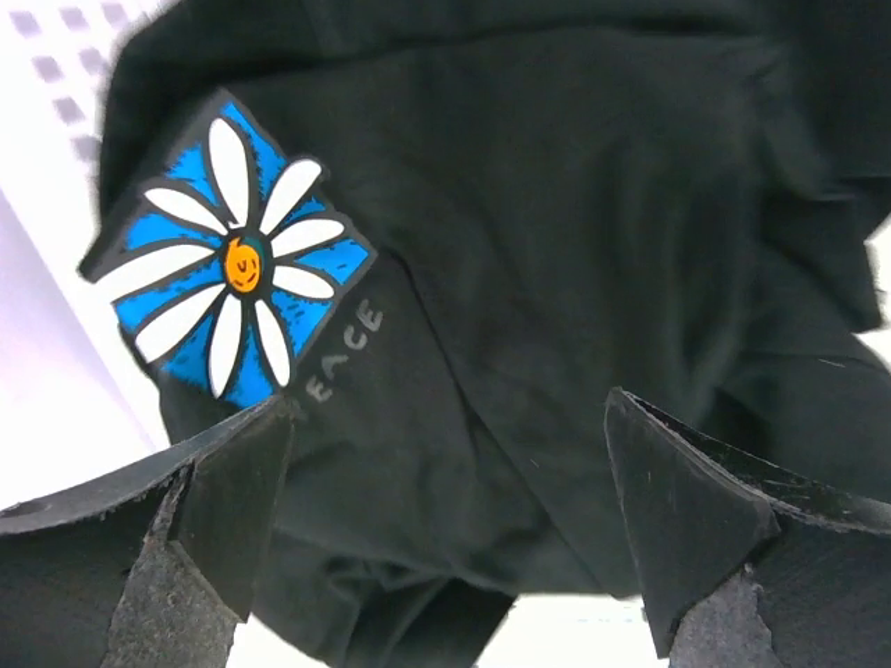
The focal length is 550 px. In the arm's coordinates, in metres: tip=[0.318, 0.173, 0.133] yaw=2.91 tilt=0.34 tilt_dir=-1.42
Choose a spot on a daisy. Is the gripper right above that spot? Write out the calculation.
Daisy: pixel (242, 235)
Where the gripper would land: (467, 313)
Gap right in the picture: about -0.070 m
Gap up in the picture: about 0.031 m
Picture right, in the arm's axes = (cos(yaw), sin(yaw)) = (cos(2.91), sin(2.91)) = (-0.973, 0.230)
Picture up, in the arm's axes = (-sin(yaw), cos(yaw)) = (-0.230, -0.973)
Move = gap right * picture right + gap up * picture up = -0.070 * (-0.973, 0.230) + 0.031 * (-0.230, -0.973) = (0.061, -0.046) m
New position = tip + move = (0.318, 0.173) + (0.061, -0.046) = (0.379, 0.127) m
Length of the move = sqrt(0.061^2 + (-0.046)^2) = 0.076 m
Lined up (within 0.02 m)? 0.076 >= 0.02, so no
